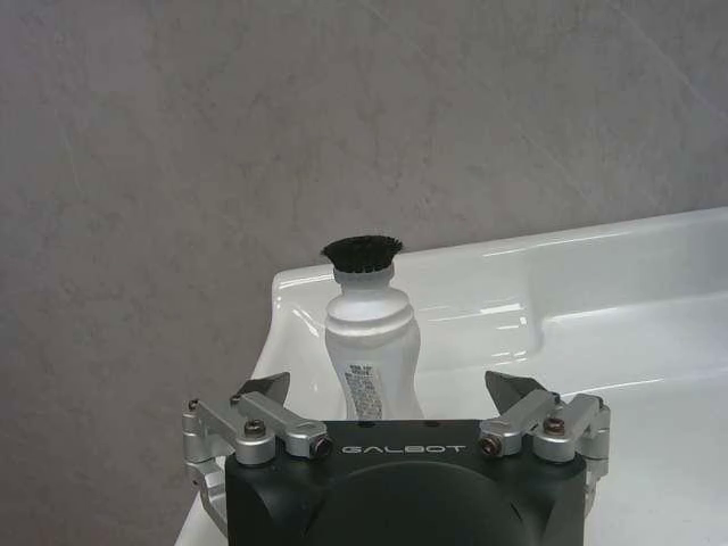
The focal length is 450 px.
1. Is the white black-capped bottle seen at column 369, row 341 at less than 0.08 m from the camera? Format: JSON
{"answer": false}
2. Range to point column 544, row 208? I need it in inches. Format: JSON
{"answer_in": 15.0}
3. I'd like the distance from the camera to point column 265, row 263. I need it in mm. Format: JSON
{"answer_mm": 409}
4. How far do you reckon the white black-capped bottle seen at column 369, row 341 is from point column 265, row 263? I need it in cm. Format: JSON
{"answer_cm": 24.3}
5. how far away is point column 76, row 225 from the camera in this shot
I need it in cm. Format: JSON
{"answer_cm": 40.2}
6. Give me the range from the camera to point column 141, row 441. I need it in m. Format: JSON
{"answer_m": 0.505}
